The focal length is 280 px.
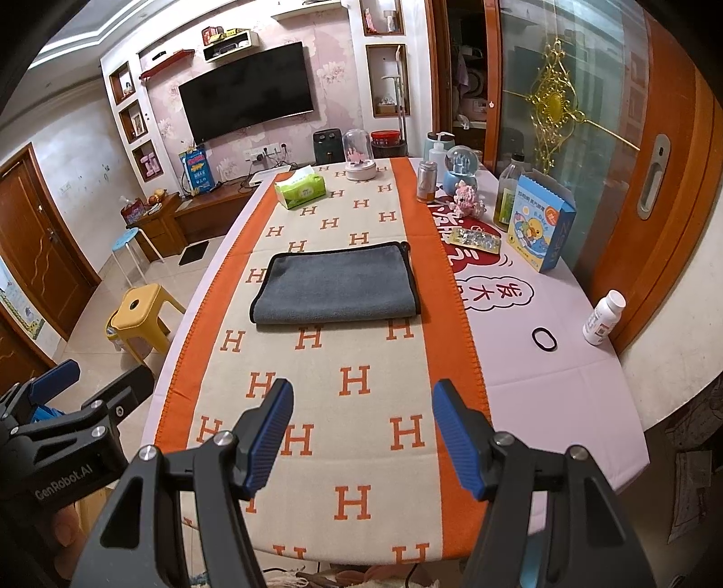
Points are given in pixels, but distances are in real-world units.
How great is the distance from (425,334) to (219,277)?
488 mm

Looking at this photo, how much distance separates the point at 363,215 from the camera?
0.696 metres

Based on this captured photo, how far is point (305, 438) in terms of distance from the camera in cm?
34.6

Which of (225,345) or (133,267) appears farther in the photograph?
(133,267)

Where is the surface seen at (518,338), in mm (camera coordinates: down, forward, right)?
(47, 411, 260)

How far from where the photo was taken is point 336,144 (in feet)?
5.861

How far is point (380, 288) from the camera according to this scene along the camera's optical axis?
1.605 ft

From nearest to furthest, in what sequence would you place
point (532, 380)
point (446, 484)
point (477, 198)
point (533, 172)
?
point (446, 484) → point (532, 380) → point (533, 172) → point (477, 198)

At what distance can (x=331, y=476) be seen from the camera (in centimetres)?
30.8

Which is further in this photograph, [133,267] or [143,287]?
[133,267]

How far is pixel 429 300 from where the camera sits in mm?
483

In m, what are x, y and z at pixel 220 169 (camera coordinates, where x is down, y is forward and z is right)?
(-1.304, 2.074, -1.322)

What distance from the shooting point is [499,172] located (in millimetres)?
850

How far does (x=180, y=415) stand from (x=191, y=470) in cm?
42.1

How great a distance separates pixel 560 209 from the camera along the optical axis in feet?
1.276

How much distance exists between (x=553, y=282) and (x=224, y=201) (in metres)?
2.266

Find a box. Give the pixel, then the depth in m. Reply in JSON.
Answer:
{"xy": [540, 225], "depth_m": 0.454}

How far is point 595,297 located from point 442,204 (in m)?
0.467
